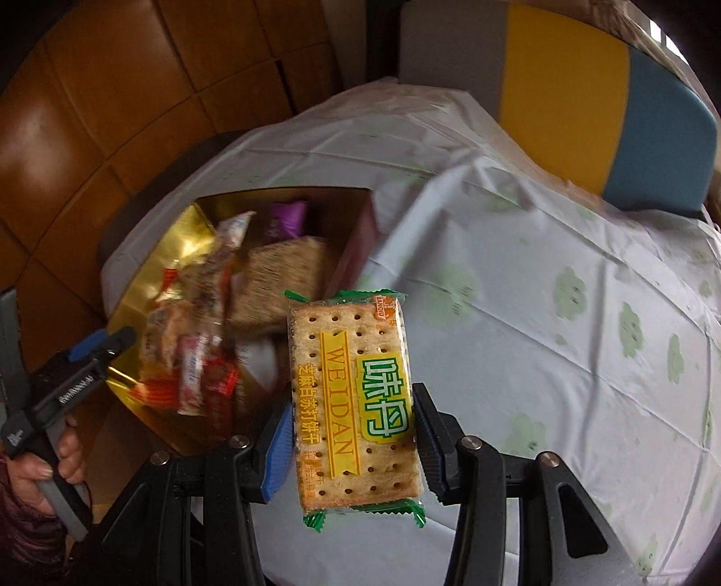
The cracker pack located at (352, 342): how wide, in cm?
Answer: 4.5 centimeters
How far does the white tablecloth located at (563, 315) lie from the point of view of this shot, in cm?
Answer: 20.9 centimeters
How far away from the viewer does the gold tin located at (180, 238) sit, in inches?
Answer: 12.8 inches
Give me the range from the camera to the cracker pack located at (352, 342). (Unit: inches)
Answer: 4.3 inches
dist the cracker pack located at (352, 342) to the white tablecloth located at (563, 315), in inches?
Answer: 8.8 inches
